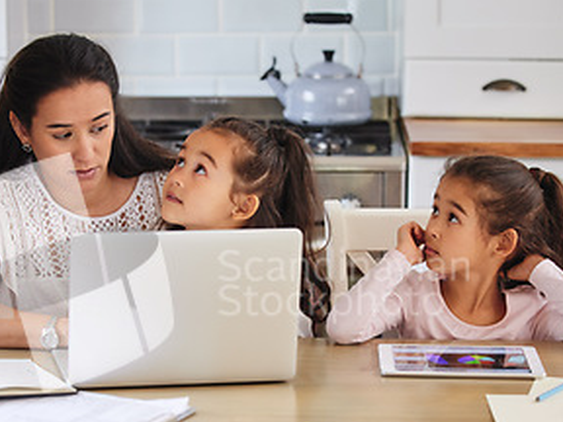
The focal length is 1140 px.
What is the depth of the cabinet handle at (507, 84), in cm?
330.5
